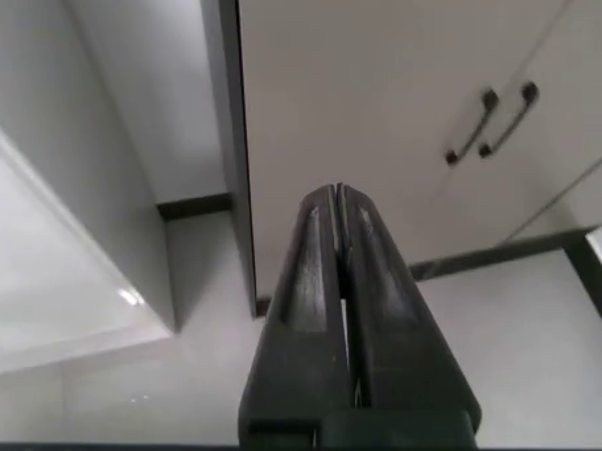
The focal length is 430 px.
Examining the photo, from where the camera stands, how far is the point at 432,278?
115.8 cm

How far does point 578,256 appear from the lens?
123.7 cm

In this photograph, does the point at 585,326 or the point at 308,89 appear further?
the point at 585,326

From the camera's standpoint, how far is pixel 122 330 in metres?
0.990

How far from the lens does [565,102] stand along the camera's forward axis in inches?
24.54

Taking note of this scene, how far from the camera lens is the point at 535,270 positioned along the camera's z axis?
119.8 cm

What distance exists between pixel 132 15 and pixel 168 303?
23.40 inches

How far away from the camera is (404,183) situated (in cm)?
71.1

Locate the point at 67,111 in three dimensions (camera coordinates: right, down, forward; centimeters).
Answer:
(-28.9, -14.2, 53.9)

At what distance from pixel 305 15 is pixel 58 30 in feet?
1.272

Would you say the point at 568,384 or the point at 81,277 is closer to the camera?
the point at 81,277

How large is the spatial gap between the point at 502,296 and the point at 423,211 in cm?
49.4

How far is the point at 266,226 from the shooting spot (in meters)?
0.688

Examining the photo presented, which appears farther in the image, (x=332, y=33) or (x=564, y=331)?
(x=564, y=331)

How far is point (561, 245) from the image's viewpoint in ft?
4.053

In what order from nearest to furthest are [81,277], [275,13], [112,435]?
[275,13], [81,277], [112,435]

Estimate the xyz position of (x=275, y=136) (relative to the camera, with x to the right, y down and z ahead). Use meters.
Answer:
(-0.030, -0.103, 0.498)

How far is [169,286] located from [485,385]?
804 mm

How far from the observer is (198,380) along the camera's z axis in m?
0.986

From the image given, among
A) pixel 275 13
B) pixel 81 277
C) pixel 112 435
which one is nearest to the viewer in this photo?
pixel 275 13

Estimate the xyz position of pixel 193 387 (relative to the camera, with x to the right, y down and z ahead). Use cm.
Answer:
(-24.2, 36.1, 97.9)

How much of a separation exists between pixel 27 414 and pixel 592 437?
1305 millimetres

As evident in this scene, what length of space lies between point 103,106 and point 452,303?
92.3 cm
